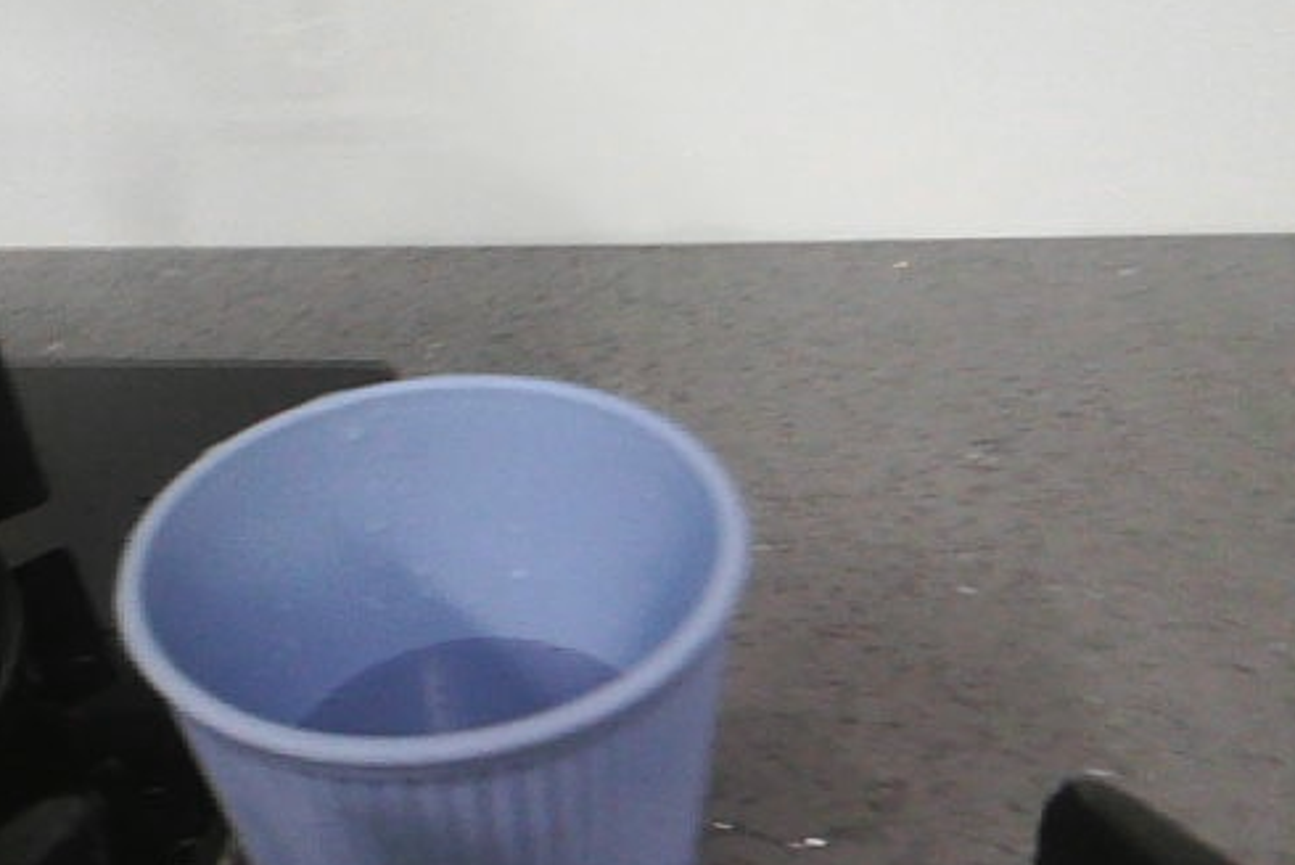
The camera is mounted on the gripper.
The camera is 8.2 inches above the counter.
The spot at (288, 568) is 3.4 inches above the counter.
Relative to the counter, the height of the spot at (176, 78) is 2.4 inches.
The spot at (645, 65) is 2.4 inches above the counter.
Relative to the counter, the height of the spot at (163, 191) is 0.7 inches.
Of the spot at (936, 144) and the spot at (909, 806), the spot at (909, 806) is lower.
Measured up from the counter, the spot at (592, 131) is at 1.5 inches.
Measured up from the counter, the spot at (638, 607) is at 3.0 inches.
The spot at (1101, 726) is 0.0 inches above the counter.
